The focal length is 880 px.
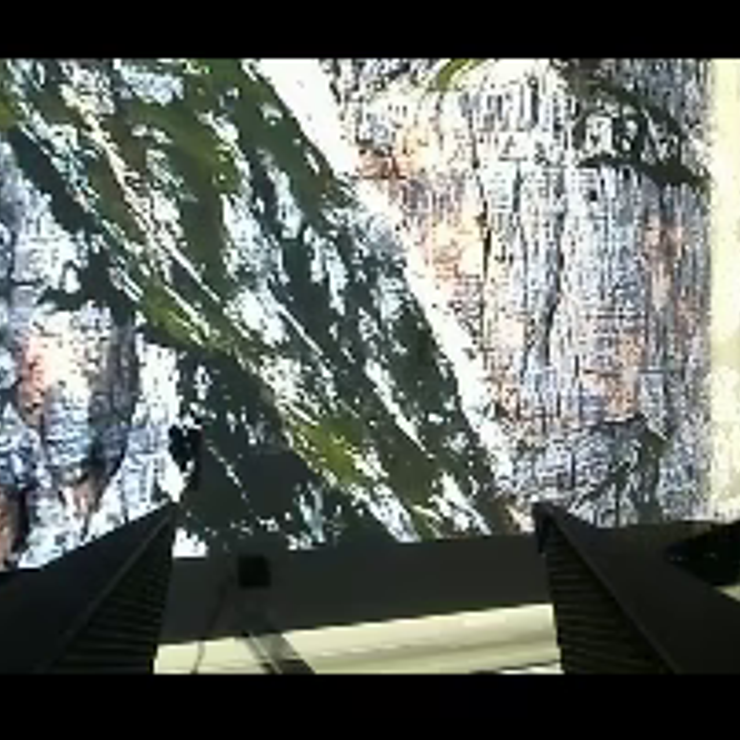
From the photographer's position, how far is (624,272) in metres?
0.399

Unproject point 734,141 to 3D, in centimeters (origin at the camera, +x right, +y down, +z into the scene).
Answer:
(16.9, -10.6, 41.3)

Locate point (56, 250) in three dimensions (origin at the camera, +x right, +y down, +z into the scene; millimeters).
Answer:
(-117, -45, 328)

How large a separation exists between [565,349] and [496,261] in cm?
5.1

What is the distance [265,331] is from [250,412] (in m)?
0.033

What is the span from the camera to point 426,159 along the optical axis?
37.1 centimetres

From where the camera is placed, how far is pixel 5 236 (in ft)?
1.064

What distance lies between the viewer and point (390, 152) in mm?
367

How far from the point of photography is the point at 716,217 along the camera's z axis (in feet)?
1.350

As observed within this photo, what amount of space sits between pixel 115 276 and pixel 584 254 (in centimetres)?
20.1

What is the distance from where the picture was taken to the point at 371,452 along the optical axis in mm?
364

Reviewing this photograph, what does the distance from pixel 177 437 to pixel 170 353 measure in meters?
0.033

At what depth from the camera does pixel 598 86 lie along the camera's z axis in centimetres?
39.4

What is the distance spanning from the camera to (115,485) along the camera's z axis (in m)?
0.335

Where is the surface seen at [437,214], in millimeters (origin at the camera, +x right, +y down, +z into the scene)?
(29, -66, 372)

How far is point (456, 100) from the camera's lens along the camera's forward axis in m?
0.375

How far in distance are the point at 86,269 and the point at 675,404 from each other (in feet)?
0.871

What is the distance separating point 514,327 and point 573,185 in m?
0.069
